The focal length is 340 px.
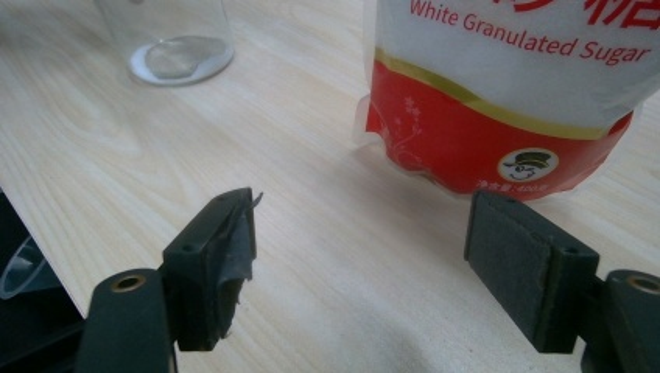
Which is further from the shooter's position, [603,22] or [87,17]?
[87,17]

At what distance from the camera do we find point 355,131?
0.208 m

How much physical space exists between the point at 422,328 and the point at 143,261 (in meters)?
0.130

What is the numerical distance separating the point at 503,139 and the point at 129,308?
0.132m

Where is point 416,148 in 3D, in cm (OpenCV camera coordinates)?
(4.1, -1.8, 16.0)

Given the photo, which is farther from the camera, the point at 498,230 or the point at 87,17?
the point at 87,17

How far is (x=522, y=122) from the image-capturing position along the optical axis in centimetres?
12.4

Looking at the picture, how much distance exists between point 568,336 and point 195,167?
0.184m

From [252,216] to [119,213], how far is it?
119 mm

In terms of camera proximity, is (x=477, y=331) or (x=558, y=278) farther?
(x=477, y=331)

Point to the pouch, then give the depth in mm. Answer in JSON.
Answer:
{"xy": [498, 101], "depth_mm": 123}

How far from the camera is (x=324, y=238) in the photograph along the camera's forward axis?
0.546ft

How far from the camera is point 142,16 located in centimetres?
22.0

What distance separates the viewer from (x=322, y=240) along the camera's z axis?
0.166m

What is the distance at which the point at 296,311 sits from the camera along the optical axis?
14.5 centimetres

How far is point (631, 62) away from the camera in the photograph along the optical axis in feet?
0.332

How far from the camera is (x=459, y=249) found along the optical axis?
0.163 metres

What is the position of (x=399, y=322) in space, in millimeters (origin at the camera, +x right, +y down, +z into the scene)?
(29, 57, 142)
